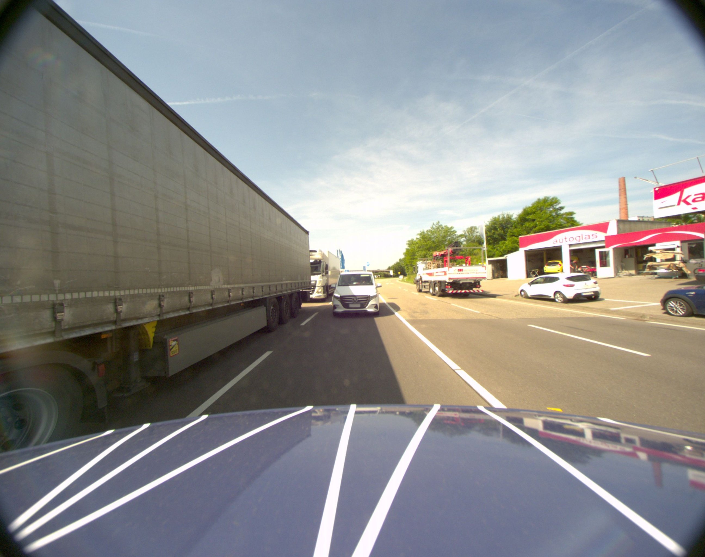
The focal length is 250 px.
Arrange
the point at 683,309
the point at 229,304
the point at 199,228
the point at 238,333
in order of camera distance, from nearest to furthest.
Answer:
the point at 199,228 → the point at 229,304 → the point at 238,333 → the point at 683,309

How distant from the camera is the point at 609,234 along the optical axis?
21.1 m

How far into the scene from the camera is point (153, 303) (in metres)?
3.08

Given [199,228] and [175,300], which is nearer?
[175,300]

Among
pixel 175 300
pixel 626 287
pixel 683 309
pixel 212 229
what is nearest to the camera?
pixel 175 300

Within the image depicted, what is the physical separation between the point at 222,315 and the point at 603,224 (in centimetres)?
2984

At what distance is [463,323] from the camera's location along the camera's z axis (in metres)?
8.64

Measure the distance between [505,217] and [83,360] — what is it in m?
49.2

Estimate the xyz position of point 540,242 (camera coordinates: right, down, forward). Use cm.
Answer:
(1974, -408, 2626)

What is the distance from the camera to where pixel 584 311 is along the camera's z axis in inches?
392

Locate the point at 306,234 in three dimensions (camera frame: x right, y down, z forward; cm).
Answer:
(-238, -231, 1238)

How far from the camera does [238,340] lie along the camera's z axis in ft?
17.2

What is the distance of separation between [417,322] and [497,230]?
39.9 metres

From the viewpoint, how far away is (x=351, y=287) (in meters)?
10.6

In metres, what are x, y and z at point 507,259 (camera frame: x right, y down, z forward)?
(20.86, -2.90, 33.65)

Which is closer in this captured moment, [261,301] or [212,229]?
[212,229]

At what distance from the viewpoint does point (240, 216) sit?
17.9 feet

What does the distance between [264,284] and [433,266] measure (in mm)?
16968

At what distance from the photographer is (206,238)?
13.7 ft

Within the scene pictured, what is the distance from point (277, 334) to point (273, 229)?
322 centimetres

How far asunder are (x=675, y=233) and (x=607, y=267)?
4.05 meters

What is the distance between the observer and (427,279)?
70.4 ft

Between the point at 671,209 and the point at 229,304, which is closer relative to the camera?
the point at 229,304
